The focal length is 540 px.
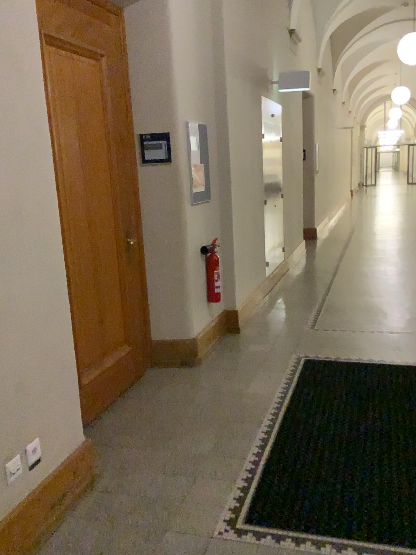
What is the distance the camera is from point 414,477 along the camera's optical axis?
8.27 ft

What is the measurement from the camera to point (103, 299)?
3466 mm

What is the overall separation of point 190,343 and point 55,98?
205 cm

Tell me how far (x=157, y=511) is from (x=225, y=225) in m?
2.83

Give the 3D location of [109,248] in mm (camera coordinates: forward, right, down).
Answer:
(3528, -645, -187)

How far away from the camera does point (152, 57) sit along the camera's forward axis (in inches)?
146

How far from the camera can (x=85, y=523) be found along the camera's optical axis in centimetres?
234

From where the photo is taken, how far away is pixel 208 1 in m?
4.37

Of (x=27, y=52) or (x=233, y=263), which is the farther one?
(x=233, y=263)

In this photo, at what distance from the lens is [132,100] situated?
367 cm

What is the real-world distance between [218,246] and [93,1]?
213cm

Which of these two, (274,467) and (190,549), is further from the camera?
(274,467)

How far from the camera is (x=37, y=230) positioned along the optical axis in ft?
7.37

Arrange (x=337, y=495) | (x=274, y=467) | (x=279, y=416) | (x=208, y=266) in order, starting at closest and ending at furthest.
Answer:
(x=337, y=495), (x=274, y=467), (x=279, y=416), (x=208, y=266)

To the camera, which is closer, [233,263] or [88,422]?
[88,422]

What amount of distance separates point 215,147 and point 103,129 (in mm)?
1317

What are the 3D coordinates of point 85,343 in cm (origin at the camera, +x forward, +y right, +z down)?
(324, -73, 39)

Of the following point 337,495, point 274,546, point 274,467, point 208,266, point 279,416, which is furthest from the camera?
point 208,266

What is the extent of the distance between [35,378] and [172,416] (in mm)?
1248

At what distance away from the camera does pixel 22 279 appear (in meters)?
2.15

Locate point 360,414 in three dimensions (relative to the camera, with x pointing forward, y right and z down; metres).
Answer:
(3.16, 0.90, 0.81)

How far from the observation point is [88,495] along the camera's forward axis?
2539 mm

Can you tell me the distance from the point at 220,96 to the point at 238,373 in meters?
2.33
